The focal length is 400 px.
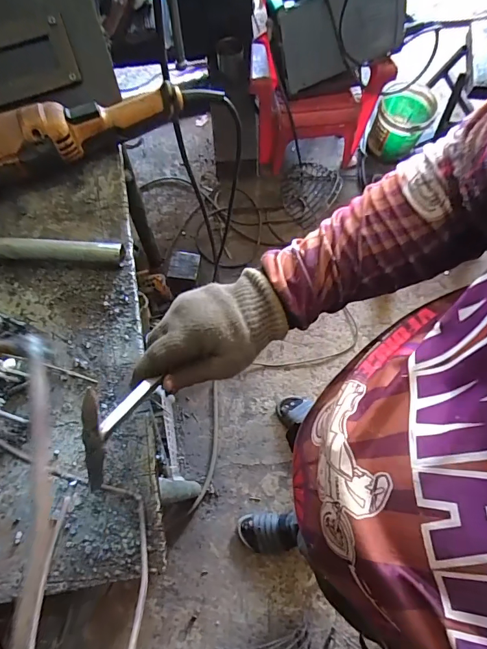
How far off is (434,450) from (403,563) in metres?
0.067

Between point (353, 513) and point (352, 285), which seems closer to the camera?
point (353, 513)

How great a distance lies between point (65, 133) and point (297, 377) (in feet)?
3.360

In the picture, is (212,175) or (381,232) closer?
(381,232)

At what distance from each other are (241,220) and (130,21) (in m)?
0.668

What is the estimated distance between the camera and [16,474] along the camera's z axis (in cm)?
35.0

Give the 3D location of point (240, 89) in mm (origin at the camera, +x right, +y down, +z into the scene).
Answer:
(-18, -823, 1493)

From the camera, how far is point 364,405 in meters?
0.288

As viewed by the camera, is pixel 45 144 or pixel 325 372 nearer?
pixel 45 144

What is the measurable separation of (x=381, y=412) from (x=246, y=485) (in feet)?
3.366

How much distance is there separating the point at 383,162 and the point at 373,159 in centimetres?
4.4

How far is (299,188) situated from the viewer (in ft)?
4.982

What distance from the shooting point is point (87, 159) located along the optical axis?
486 millimetres

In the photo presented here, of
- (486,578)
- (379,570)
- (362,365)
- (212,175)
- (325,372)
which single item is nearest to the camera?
(486,578)

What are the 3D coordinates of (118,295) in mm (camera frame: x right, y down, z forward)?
(-135, -30, 422)

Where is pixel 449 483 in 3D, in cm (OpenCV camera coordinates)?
(11.3, 8.9, 22.0)

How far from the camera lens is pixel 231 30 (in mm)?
1459

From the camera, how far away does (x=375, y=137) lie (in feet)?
5.109

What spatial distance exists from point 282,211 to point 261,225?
0.091 meters

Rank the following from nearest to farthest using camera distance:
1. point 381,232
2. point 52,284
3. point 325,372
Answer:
point 381,232
point 52,284
point 325,372

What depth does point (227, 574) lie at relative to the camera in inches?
42.96

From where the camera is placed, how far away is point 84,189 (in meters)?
0.478

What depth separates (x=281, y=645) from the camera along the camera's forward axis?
95.7 centimetres
